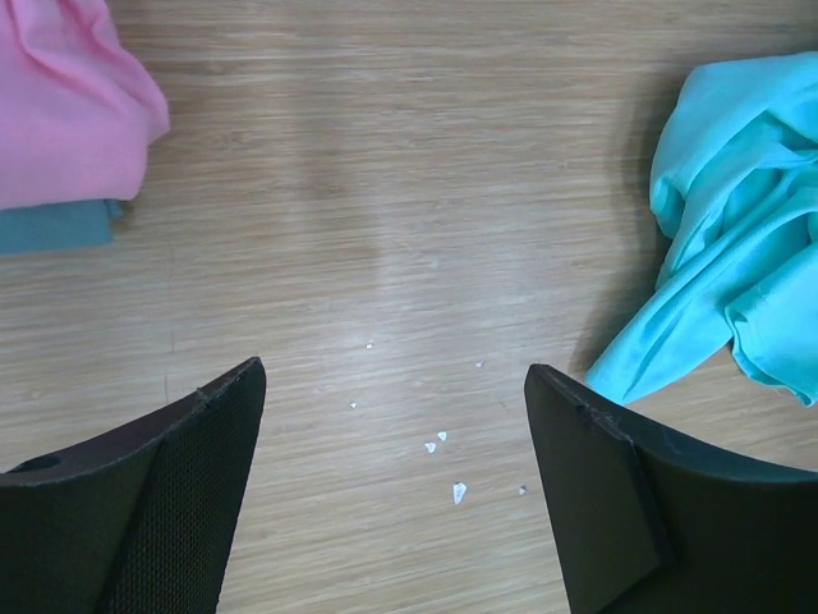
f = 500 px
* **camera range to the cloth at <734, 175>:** 26.5cm
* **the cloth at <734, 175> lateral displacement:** right by 17.8cm
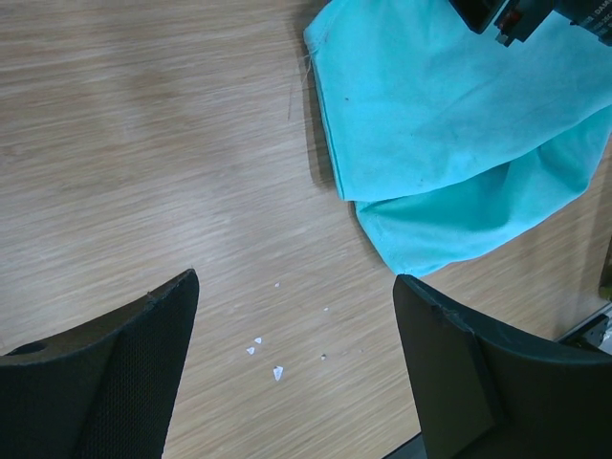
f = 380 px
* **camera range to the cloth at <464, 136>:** 29.8cm
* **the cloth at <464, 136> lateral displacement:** right by 13.0cm
